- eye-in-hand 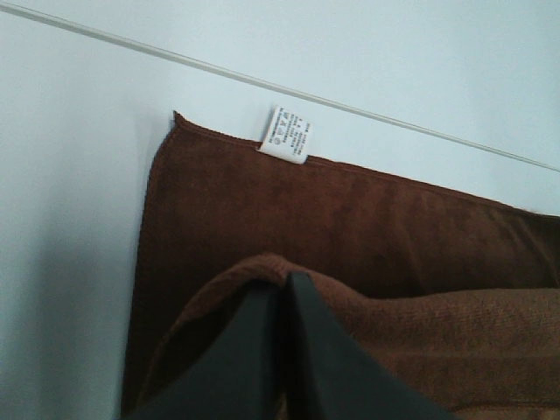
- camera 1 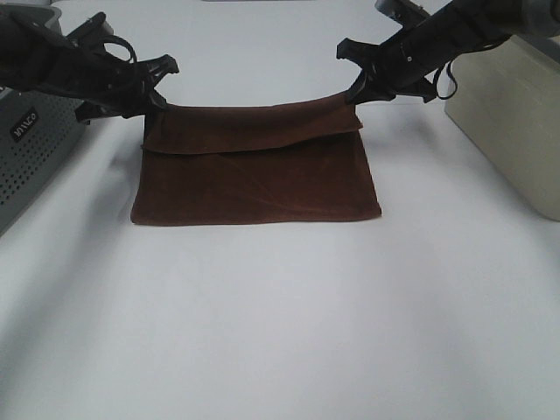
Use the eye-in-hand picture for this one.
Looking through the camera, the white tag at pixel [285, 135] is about 8.9 in away.
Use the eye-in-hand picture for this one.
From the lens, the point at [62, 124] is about 7.0 in away.
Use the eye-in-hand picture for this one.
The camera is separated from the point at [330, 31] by 10.9 in.
